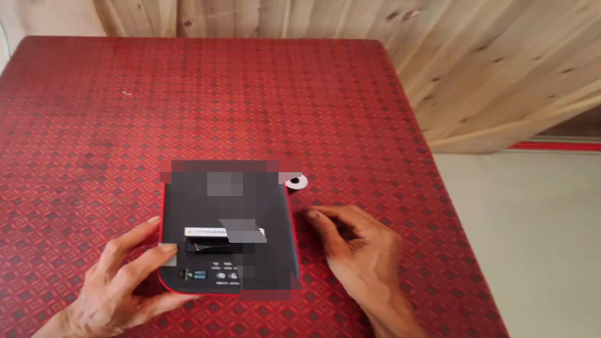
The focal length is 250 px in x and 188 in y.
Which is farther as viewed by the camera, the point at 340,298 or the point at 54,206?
the point at 340,298

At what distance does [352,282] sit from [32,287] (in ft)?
1.17

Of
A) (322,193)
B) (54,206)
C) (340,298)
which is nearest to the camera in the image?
(54,206)

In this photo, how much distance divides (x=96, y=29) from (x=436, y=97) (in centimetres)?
106.2

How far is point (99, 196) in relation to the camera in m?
0.27

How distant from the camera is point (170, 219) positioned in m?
0.21

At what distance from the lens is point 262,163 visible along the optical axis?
0.870ft

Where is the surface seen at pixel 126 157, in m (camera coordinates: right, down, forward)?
(-0.236, -0.025, 0.313)

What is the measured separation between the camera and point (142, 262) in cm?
17.0

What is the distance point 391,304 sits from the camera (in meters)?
0.31

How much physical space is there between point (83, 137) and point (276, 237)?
0.33 metres

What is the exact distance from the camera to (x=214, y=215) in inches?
9.17

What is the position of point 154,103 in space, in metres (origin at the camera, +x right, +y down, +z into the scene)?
(-0.224, -0.149, 0.376)

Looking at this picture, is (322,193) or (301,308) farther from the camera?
(322,193)

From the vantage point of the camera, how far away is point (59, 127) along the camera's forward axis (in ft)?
0.96

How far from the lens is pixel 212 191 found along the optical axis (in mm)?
239

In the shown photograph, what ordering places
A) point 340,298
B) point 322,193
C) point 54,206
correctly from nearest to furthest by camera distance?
1. point 54,206
2. point 340,298
3. point 322,193

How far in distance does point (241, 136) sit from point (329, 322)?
325 mm

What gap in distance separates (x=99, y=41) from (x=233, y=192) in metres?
0.50

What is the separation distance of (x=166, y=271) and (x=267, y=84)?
0.43m

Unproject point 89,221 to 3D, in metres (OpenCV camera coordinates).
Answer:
(-0.253, 0.092, 0.252)

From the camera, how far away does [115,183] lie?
28.9 centimetres
